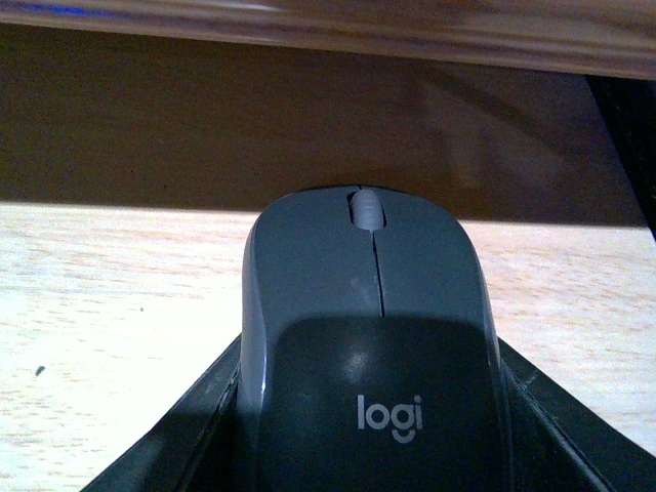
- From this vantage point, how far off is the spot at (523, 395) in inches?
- 3.0 inches
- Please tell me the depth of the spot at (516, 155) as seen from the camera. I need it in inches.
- 5.6 inches
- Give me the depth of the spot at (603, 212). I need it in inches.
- 5.3 inches
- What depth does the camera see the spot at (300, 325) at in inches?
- 3.1 inches
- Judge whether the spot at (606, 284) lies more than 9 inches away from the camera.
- nope
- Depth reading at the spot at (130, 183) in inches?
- 4.7 inches
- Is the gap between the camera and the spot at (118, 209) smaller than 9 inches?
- yep
